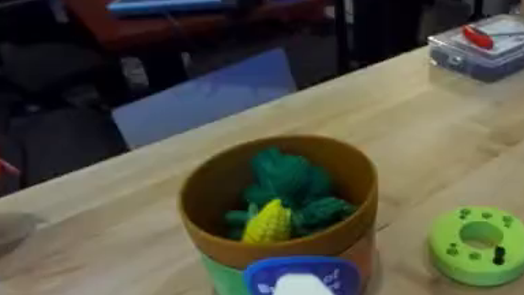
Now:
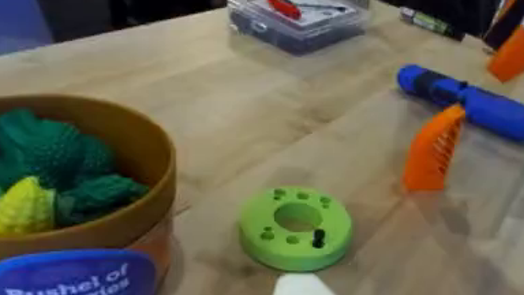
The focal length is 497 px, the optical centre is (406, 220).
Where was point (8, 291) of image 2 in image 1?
[259, 285]
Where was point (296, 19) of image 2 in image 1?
[489, 49]
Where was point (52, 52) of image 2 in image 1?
[293, 99]
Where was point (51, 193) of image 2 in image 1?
[288, 211]
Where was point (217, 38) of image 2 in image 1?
[419, 74]
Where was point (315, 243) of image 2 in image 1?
[496, 260]
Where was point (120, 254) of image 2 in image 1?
[334, 261]
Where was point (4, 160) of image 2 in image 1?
[260, 186]
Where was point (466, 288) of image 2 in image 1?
out of view
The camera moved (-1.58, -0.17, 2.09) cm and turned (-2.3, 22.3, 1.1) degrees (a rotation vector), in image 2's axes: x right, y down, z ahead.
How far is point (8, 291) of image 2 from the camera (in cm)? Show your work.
Match in image 1: (259, 285)
Lens distortion: small
Corrected for the turn = (259, 285) rotated by (2.3, -22.3, -1.1) degrees = (10, 283)
Shift in y = 283 − 291 = -8 px, too small to triangulate
Depth by eye ≈ 23.8 cm
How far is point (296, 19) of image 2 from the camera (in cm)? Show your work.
Match in image 1: (489, 49)
Lens distortion: small
Corrected for the turn = (489, 49) rotated by (2.3, -22.3, -1.1) degrees = (289, 24)
Shift in x = 289 − 296 = -7 px, too small to triangulate
Depth by eye ≈ 70.4 cm
